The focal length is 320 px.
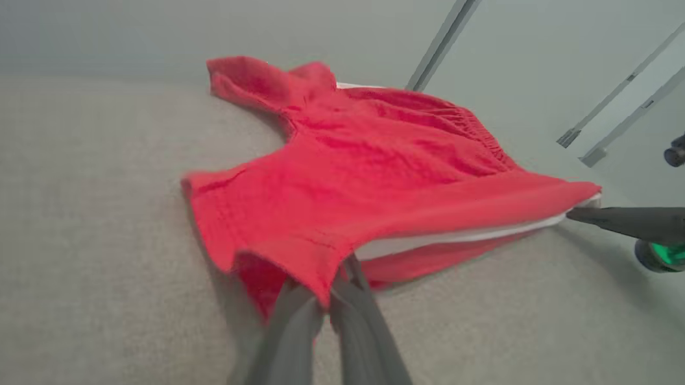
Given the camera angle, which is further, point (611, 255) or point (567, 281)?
point (611, 255)

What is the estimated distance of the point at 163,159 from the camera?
0.687 ft

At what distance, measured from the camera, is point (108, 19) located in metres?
0.330

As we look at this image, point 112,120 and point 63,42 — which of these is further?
point 63,42

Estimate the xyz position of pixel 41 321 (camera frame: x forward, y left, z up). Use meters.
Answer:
(0.120, 0.123, -0.053)

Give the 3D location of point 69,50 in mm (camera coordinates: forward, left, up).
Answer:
(331, 302, 157)

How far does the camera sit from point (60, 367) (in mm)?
112

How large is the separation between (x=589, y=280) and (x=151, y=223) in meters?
0.368

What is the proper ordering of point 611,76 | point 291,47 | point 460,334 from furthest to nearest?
point 611,76 → point 291,47 → point 460,334

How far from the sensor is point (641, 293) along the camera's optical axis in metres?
0.337

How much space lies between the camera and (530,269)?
274mm

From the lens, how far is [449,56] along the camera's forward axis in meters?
0.674

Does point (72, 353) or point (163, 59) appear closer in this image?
point (72, 353)

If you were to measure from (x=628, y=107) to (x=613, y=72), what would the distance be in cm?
20.1

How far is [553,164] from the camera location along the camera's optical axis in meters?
0.580

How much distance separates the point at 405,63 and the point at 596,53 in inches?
27.37

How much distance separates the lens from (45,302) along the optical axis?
0.125m

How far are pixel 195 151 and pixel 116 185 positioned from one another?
0.190 feet

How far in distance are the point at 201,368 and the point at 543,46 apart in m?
0.960

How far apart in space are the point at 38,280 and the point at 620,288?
0.457 metres

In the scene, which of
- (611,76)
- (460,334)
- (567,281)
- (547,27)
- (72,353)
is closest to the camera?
(72,353)

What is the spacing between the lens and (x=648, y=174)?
3.800 feet

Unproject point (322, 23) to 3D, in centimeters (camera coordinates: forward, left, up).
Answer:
(47.3, 3.0, 25.0)
